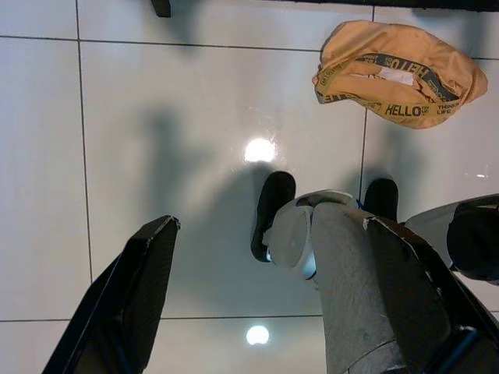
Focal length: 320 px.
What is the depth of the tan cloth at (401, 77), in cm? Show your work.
Physical span ≈ 18.4 cm
Endpoints: (390, 119), (415, 27)
Span in the image = sqrt((415 - 390)^2 + (119 - 27)^2) = 95 px
Depth = focal length * physical span / span in the image = 320 * 18.4 / 95 = 62.0 cm
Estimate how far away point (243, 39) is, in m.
0.62
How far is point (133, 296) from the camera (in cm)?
7.3
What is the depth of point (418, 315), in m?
0.08
